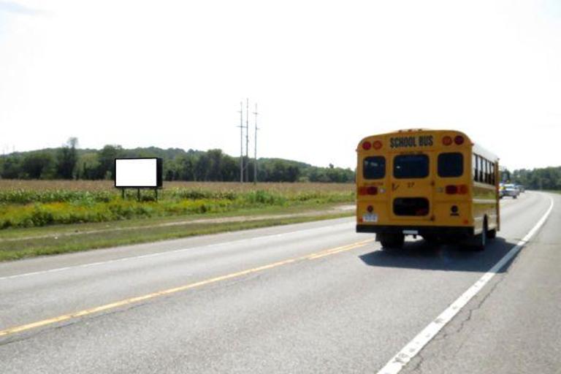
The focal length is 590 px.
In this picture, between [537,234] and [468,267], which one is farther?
[537,234]

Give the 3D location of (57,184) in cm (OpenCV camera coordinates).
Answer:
(-1768, -20, 4650)

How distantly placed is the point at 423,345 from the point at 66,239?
53.4 ft

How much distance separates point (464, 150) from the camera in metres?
13.6

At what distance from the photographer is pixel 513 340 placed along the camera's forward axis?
6.14m

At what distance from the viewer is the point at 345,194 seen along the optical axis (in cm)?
6356

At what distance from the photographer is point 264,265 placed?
11922 millimetres

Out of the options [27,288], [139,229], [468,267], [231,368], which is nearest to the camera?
[231,368]

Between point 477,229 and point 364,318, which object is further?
point 477,229

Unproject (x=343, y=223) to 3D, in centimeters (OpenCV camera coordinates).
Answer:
(283, 165, 2627)

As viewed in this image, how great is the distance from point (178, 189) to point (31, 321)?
136ft

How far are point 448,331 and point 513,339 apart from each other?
26.6 inches

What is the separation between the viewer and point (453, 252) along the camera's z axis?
1464 cm

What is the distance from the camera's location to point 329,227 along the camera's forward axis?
949 inches

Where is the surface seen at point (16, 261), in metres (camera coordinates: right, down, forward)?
(-6.41, 1.80, 14.24)

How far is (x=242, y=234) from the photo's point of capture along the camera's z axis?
2138 centimetres

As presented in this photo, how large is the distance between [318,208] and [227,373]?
38.3m

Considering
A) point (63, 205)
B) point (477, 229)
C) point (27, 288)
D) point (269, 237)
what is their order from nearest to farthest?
point (27, 288), point (477, 229), point (269, 237), point (63, 205)

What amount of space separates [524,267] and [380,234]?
12.8ft

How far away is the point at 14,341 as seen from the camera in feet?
19.7

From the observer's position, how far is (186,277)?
10453 mm

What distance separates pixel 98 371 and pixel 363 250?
10570 mm
